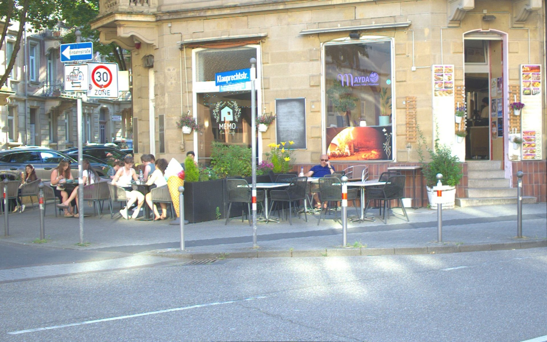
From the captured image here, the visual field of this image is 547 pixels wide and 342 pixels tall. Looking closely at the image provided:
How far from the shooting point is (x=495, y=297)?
9984 millimetres

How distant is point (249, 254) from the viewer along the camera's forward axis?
14.5 metres

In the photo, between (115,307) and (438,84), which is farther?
(438,84)

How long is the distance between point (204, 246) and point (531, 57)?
978 centimetres

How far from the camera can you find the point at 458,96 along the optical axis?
21214 mm

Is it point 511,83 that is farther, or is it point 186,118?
point 186,118

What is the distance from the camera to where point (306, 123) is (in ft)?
74.9

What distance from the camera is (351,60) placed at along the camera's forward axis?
24855 millimetres

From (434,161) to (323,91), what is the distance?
123 inches

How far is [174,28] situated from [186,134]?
265 cm

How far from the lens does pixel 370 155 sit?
72.6 ft

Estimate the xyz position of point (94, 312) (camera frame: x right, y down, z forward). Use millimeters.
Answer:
(-1746, 1421, 9612)

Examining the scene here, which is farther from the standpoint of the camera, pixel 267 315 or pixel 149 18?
pixel 149 18

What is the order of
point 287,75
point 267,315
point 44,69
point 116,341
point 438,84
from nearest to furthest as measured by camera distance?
point 116,341, point 267,315, point 438,84, point 287,75, point 44,69

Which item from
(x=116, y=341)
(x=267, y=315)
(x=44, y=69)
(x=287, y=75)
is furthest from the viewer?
(x=44, y=69)

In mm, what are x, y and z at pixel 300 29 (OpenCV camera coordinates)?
(668, -3204, 22828)

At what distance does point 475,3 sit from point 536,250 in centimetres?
722

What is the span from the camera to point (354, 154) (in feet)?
73.2

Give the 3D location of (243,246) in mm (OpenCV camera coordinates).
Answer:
(-450, 1247, 15435)

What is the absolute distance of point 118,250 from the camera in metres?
15.6

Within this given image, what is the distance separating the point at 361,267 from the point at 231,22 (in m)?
11.9

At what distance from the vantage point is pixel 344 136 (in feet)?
73.5

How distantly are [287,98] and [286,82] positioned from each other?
1.29 ft
